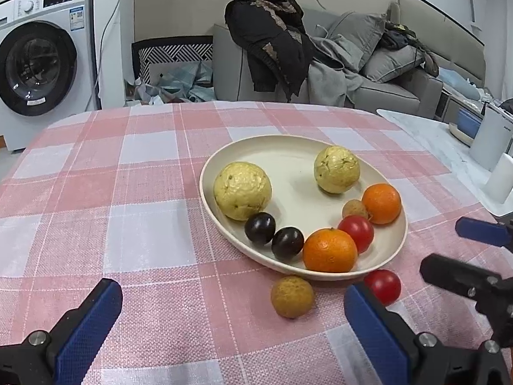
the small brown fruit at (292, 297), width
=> 3 centimetres
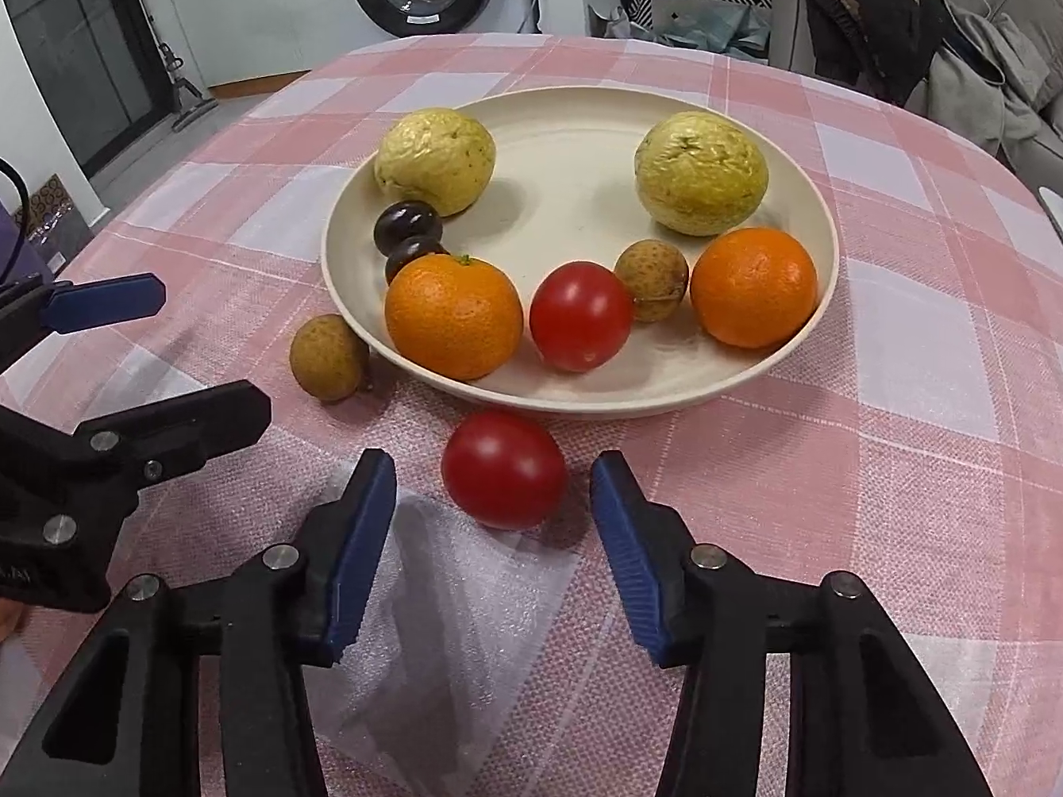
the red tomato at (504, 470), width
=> 3 centimetres
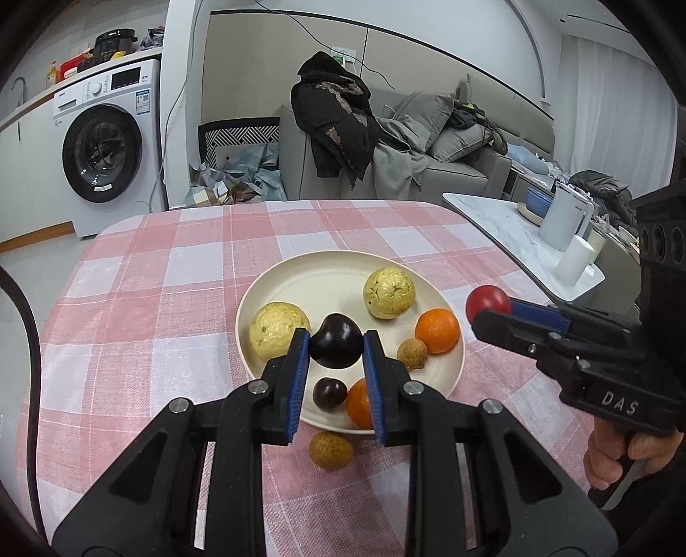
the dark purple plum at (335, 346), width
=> 2 centimetres
